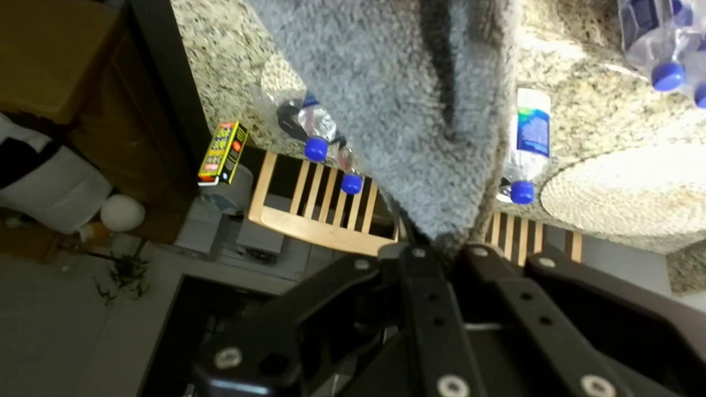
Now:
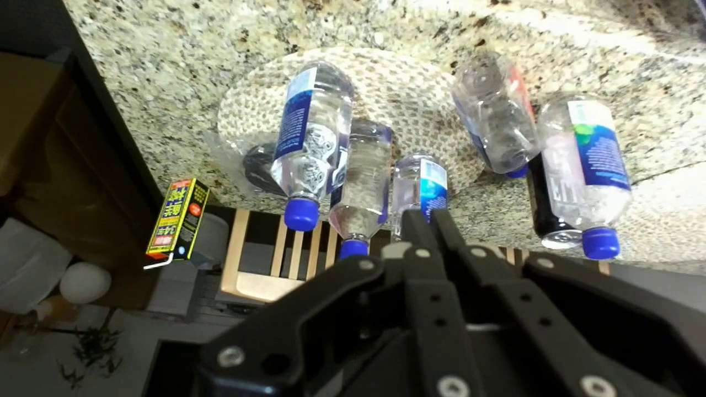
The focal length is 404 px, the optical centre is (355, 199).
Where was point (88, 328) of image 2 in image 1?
[122, 255]
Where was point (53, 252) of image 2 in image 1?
[96, 182]
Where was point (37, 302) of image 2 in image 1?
[81, 225]
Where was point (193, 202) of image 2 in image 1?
[235, 140]
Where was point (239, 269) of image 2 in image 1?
[264, 203]
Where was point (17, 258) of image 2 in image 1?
[67, 183]
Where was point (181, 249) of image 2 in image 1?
[224, 175]
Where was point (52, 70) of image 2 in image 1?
[111, 15]
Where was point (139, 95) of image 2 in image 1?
[206, 52]
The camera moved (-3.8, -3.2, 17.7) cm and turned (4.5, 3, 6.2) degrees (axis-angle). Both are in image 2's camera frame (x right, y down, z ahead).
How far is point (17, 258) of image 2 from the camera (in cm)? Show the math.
Match in image 1: (67, 183)
Lens distortion: small
With the camera's turn undone = (67, 183) rotated by (-4.5, -3, -6.2) degrees = (35, 248)
Shift in x = 35 − 17 = 18 px
Pixels from centre = 35 − 355 = -320 px
Depth = (focal length × move right − pixels from centre × move ahead) / shift = (404 × (-3.8) − (-320) × 17.7) / 18 = (-1535.2 − (-5664)) / 18 = 4128.8 / 18 = 229.4 cm
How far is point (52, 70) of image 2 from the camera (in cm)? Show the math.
Match in image 1: (111, 15)
Lens distortion: small
With the camera's turn undone = (111, 15) rotated by (-4.5, -3, -6.2) degrees = (72, 75)
Shift in x = 72 − 52 = 20 px
Pixels from centre = 72 − 355 = -283 px
Depth = (focal length × move right − pixels from centre × move ahead) / shift = (404 × (-3.8) − (-283) × 17.7) / 20 = (-1535.2 − (-5009.1)) / 20 = 3473.9 / 20 = 173.7 cm
